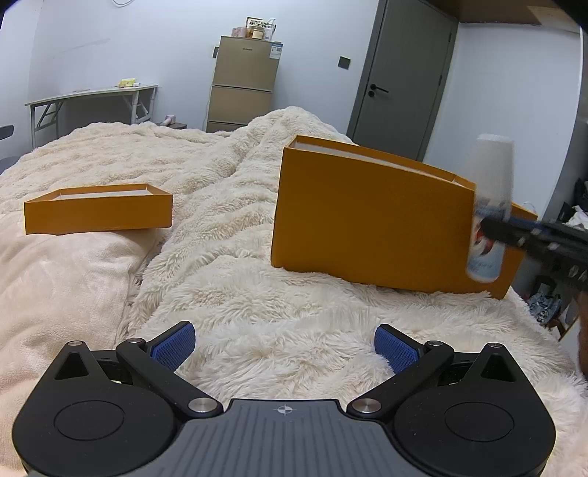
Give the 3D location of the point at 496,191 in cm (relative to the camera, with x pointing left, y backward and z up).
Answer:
(-16.3, -15.8, 5.4)

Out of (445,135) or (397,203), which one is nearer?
(397,203)

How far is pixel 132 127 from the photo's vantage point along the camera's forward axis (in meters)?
1.060

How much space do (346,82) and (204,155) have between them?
1740 mm

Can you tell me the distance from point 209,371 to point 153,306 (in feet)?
0.474

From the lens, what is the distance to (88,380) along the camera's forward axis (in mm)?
60

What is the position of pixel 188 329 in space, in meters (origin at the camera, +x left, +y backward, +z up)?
(0.047, -0.128, -0.033)

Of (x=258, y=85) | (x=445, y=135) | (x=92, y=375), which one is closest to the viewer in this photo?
(x=92, y=375)

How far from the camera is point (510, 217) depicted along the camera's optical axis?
0.533 feet

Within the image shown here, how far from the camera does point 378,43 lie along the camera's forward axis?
1542mm

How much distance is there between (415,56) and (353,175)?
93.98 inches

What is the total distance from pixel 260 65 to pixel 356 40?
0.917 m

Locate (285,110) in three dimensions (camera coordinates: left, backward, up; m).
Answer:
(-0.008, -0.744, 0.461)

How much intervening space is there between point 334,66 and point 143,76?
1458mm

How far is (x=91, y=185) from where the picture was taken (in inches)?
21.65

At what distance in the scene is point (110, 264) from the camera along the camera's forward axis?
278 millimetres

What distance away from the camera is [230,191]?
16.46 inches

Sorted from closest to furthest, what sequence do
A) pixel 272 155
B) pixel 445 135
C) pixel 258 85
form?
1. pixel 272 155
2. pixel 258 85
3. pixel 445 135

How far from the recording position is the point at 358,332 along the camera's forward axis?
16.1 cm

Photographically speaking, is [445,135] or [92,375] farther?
[445,135]

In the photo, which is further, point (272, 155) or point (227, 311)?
point (272, 155)

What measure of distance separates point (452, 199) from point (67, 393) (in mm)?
264

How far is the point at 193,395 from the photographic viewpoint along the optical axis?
6.5 cm
